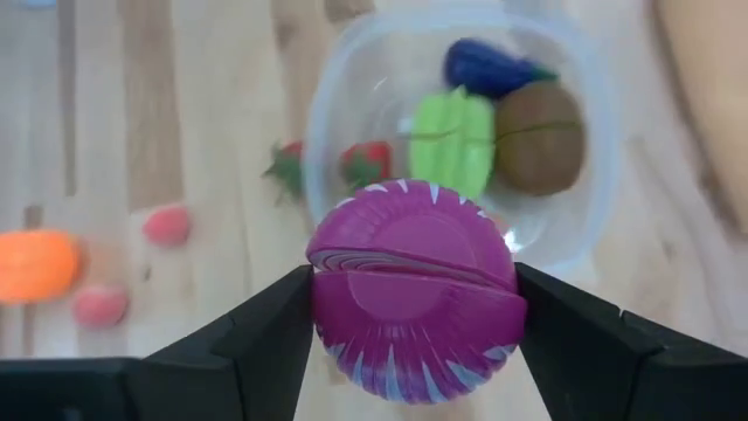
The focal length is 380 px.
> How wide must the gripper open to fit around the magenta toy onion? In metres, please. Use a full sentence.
The magenta toy onion is approximately 0.050 m in width.
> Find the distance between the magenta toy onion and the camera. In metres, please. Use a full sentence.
Along the camera's viewing axis, the magenta toy onion is 0.084 m out.
